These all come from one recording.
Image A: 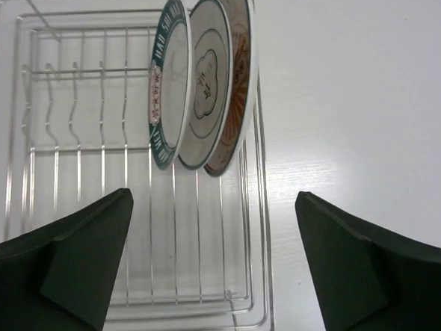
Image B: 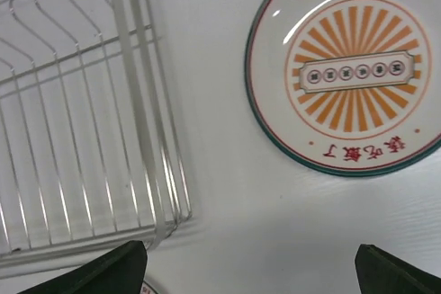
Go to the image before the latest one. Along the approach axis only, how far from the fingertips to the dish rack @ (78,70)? 0.269 m
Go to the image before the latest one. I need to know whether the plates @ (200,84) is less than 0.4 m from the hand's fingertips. Yes
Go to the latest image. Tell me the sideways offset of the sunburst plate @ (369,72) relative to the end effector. Right by 0.107 m
